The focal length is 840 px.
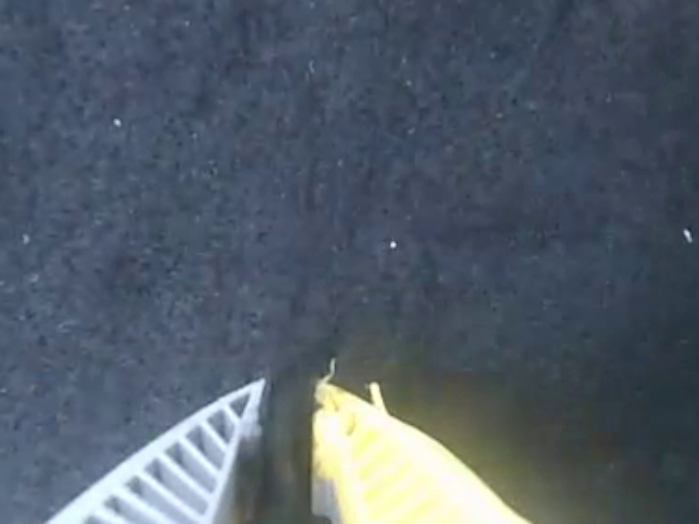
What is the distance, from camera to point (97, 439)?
0.137m

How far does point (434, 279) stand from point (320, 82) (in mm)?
38

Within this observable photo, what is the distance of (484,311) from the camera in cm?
13.6

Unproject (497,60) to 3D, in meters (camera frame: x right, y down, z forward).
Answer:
(0.024, -0.033, 0.140)

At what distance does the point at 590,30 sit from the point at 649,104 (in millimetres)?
16

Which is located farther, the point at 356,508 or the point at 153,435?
the point at 153,435

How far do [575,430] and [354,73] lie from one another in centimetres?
6.8

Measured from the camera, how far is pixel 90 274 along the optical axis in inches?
5.49

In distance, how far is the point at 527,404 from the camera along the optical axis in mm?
134

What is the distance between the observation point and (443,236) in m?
0.137

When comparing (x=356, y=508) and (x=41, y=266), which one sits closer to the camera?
(x=356, y=508)

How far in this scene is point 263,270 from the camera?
13.8 cm

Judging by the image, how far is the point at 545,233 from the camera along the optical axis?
13.7 cm

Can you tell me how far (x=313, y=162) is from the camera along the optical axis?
0.139m

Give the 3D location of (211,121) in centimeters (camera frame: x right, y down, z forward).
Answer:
(-2.3, -2.3, 14.1)

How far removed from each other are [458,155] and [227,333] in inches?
1.88

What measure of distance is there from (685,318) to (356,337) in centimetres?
5.3

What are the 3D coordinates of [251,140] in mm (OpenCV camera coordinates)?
(-16, -20, 140)

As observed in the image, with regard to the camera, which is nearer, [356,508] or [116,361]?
[356,508]

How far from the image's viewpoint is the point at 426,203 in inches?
5.43

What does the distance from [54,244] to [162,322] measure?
0.022m
